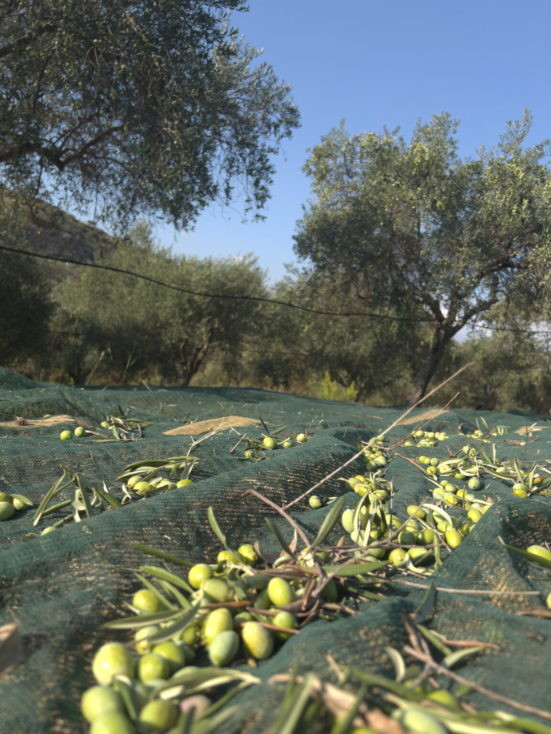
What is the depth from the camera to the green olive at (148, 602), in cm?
39.3
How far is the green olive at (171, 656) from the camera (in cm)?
33.9
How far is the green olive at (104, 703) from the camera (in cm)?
29.7
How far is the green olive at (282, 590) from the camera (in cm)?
38.1
